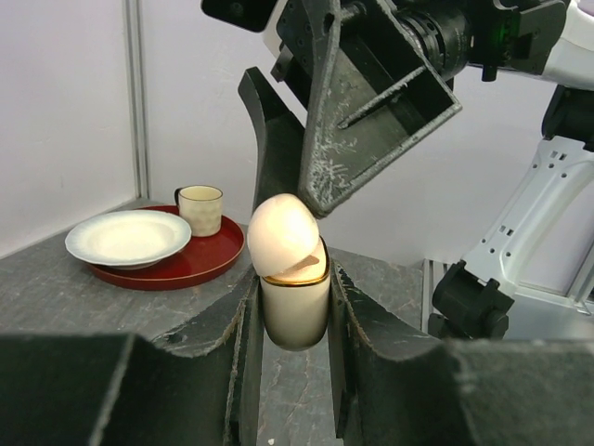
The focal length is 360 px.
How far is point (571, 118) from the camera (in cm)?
41.3
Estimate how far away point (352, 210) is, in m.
0.798
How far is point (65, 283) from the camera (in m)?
0.579
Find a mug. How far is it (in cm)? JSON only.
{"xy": [199, 203], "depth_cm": 72.0}
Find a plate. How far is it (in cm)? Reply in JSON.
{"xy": [124, 239], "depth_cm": 68.6}
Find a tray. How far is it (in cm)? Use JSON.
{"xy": [207, 255], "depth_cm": 70.0}
